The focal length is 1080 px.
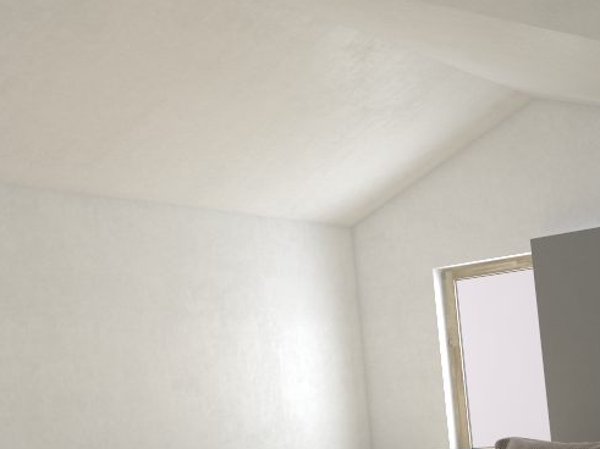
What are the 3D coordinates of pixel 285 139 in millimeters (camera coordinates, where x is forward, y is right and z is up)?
(9791, -135, 748)

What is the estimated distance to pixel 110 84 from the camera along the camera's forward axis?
7.92 m

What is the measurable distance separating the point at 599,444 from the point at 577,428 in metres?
7.91

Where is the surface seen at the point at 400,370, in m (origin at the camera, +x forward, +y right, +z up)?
(11.83, 1.10, -1.60)

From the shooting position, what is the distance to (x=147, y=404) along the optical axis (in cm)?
934

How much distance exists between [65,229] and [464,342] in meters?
4.73

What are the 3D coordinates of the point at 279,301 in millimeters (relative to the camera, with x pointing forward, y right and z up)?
(11078, -214, -798)

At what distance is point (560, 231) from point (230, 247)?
10.7 ft

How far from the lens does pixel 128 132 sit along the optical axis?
861 cm

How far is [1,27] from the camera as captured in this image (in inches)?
271

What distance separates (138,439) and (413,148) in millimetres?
4095

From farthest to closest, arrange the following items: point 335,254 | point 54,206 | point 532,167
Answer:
point 335,254 > point 532,167 > point 54,206

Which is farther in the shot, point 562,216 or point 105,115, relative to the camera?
point 562,216

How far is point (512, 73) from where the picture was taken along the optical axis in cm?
943

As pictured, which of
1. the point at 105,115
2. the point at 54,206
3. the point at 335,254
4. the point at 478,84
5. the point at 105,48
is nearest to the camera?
the point at 105,48

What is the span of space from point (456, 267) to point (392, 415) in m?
1.76

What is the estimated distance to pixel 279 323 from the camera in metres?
11.0

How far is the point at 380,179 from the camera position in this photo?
11.5 m

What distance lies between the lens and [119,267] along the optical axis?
9370mm

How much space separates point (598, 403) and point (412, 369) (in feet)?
7.34

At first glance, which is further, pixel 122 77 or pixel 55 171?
pixel 55 171

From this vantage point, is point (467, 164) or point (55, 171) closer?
point (55, 171)

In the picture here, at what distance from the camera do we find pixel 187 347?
32.4 feet
